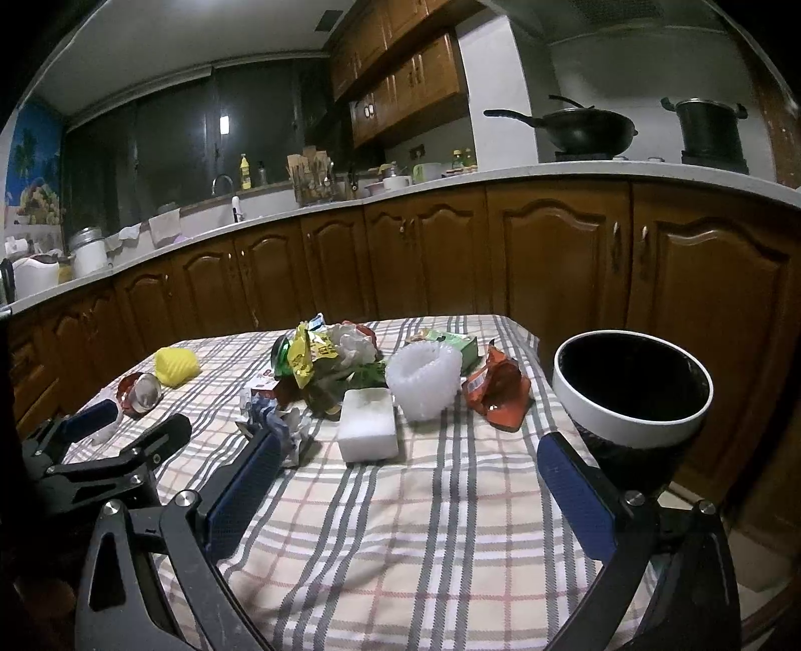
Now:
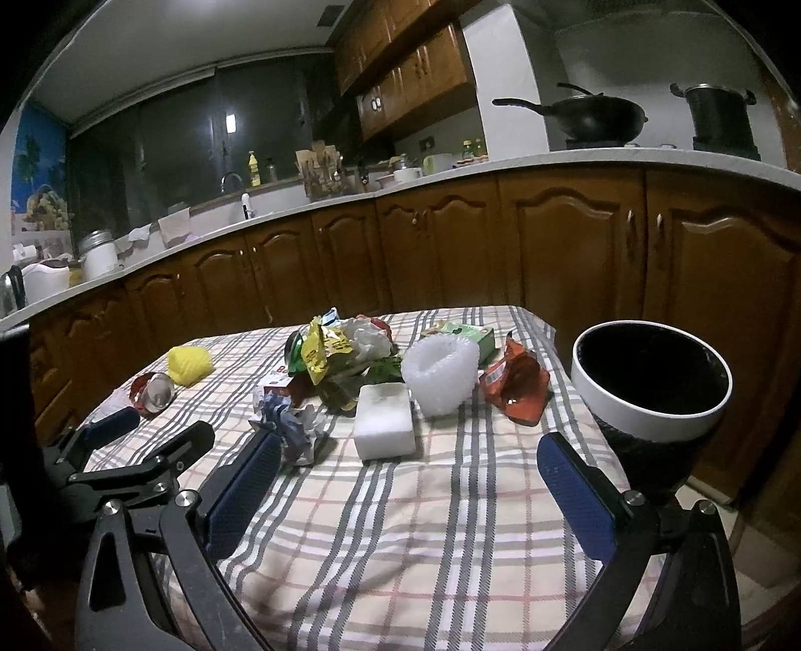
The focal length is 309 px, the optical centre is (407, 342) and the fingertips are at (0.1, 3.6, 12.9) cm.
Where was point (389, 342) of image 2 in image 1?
[373, 349]
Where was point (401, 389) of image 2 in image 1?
[385, 395]
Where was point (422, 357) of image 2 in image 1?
[405, 363]
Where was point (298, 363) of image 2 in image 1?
[284, 367]
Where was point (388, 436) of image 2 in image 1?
[371, 440]
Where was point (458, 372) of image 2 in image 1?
[441, 378]
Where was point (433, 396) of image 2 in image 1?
[417, 402]
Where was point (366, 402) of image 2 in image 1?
[351, 406]
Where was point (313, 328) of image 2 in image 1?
[300, 333]
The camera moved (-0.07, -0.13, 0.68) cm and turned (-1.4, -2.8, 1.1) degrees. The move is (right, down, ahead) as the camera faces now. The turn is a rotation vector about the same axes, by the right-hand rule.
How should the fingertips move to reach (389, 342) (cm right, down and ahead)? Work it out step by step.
Same point in image 1: (373, 349)
Lens distortion: small
Without the rotation = (373, 349) rotated by (1.4, 2.8, -1.1) degrees = (388, 342)
Parallax in x = 388 − 389 = -1 px, too small to triangulate
Estimated depth ≈ 36.1 cm
Right of the camera = (x − centre x) × depth ÷ focal length = (389 − 407) × 36.1 ÷ 309 = -2.1 cm
Down from the camera = (y − centre y) × depth ÷ focal length = (342 − 342) × 36.1 ÷ 309 = 0.0 cm
Offset = (right, down, depth) − fingertips = (-2.1, 0.0, 36.1) − (0.1, 3.6, 12.9) = (-2.2, -3.6, 23.2) cm
Would closing now pinch that exact spot? no
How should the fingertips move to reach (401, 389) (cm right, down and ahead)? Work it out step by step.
Same point in image 1: (385, 395)
Lens distortion: small
Without the rotation = (385, 395) rotated by (1.4, 2.8, -1.1) degrees = (401, 387)
Parallax in y = 387 − 389 = -2 px, too small to triangulate
Estimated depth ≈ 29.4 cm
Right of the camera = (x − centre x) × depth ÷ focal length = (401 − 407) × 29.4 ÷ 309 = -0.6 cm
Down from the camera = (y − centre y) × depth ÷ focal length = (389 − 342) × 29.4 ÷ 309 = 4.5 cm
Offset = (right, down, depth) − fingertips = (-0.6, 4.5, 29.4) − (0.1, 3.6, 12.9) = (-0.7, 0.9, 16.5) cm
Would closing now pinch that exact spot? no
